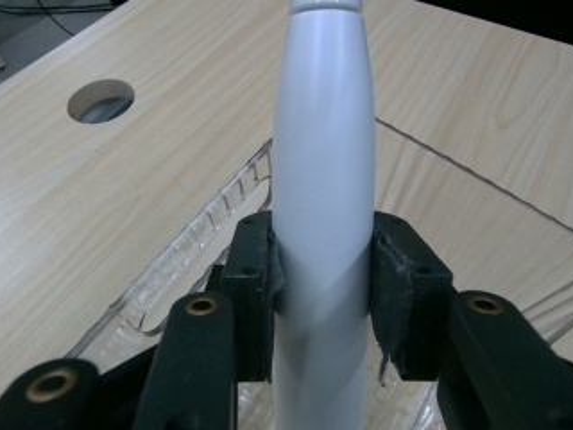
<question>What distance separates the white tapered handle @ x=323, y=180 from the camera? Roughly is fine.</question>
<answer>0.09 metres.</answer>
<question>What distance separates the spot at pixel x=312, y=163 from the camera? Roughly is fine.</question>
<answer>0.08 metres.</answer>
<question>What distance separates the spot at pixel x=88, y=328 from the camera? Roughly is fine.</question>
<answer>0.19 metres.</answer>
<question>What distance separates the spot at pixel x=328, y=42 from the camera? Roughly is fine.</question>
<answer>0.08 metres.</answer>
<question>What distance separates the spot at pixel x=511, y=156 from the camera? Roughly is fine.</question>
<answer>0.26 metres.</answer>
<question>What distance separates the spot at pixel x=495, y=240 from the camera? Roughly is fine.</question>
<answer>0.12 metres.</answer>
